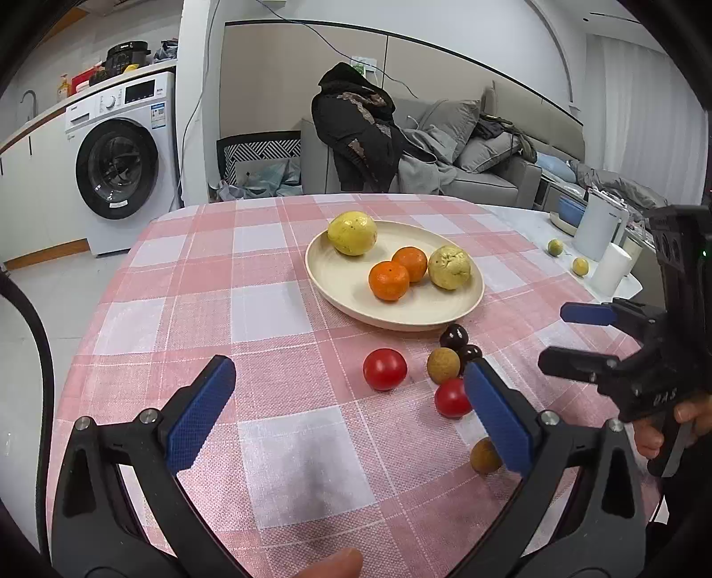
is the large orange at <389, 279> over 6 cm wide
no
Tell me the distance from the viewpoint to the washing machine at <137, 195>.
Approximately 86.3 cm.
Teleop here, how wide is the yellow-green fruit at <352, 233> so I can set the jaws?
Around 5.3 cm across.
Depth estimate for the yellow-green fruit at <352, 233>, please.
About 29.5 cm from the camera.
Along the viewing direction, how far away is the cream plate at <339, 278>?
I'd estimate 29.2 cm.
